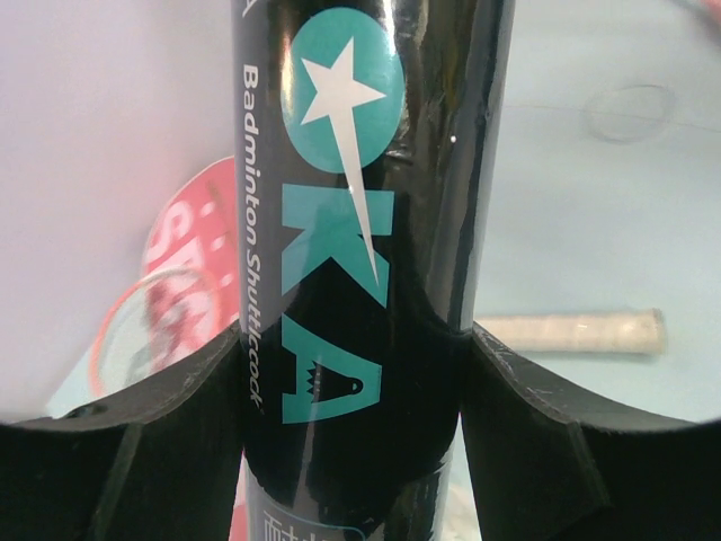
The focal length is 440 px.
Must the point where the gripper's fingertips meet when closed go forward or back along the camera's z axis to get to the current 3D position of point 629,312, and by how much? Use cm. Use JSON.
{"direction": "forward", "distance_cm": 16.6}

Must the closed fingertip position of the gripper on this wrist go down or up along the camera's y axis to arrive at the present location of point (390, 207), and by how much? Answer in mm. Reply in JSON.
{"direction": "up", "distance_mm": 31}

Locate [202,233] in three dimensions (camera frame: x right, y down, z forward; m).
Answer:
(-0.225, -0.055, 0.610)

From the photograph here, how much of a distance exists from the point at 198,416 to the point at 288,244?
0.04 metres

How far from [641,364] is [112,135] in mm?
655

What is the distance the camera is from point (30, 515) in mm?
48

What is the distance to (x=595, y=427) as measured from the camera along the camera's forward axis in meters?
0.06

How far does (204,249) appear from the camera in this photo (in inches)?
23.42

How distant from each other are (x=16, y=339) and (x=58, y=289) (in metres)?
0.09

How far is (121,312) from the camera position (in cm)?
62.7

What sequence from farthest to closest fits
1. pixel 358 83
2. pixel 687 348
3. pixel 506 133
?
pixel 506 133
pixel 687 348
pixel 358 83

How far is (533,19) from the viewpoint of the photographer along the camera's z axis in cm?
48.9

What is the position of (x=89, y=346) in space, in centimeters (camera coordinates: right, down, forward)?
(-43.0, 11.4, 68.2)

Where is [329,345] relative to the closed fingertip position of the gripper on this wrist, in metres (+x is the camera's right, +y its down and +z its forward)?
(-0.006, -0.002, -0.051)

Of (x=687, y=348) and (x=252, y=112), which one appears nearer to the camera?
(x=252, y=112)

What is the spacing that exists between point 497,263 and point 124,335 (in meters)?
0.51

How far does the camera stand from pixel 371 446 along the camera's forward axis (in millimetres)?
105

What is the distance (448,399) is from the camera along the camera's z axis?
11.3cm

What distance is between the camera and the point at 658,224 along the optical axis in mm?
331

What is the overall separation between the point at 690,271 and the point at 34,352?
2.593 ft

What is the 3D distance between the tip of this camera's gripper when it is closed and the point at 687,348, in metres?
0.26

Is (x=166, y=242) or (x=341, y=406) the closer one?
(x=341, y=406)

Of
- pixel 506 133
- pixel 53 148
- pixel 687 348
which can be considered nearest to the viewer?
pixel 687 348

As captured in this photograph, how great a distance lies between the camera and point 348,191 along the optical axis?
90 mm

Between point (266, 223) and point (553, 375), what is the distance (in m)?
0.07

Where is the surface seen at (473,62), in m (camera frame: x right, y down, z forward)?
(0.022, -0.042, 0.088)
